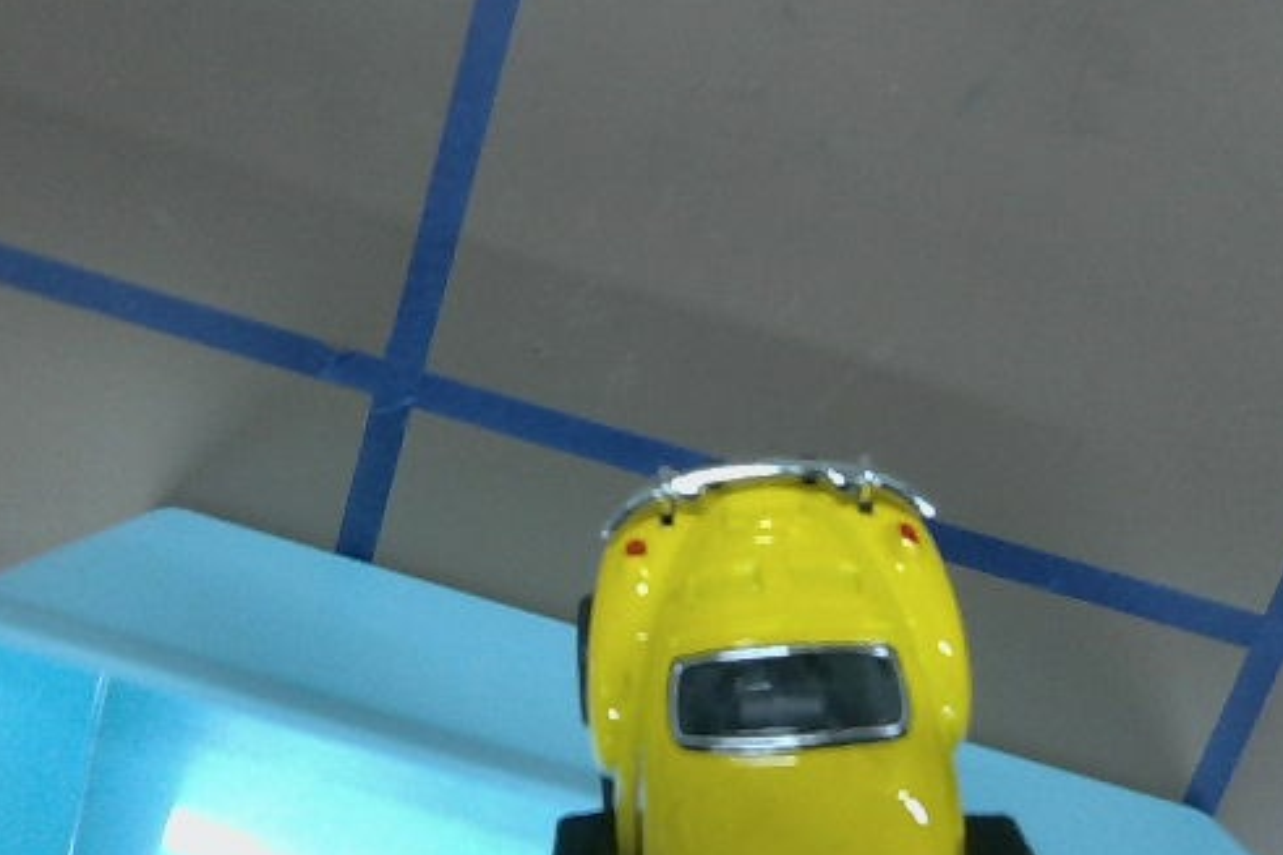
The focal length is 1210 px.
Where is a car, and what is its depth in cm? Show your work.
Pixel: (774, 644)
Endpoints: (602, 767), (952, 767)
Size in the image = 952 - 602 = 350 px
Actual size: about 4.0 cm
Depth = focal length * actual size / size in the image = 1210 * 4.0 / 350 = 13.8 cm
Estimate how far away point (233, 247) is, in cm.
29.8
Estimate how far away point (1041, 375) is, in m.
0.31
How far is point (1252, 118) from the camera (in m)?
0.29
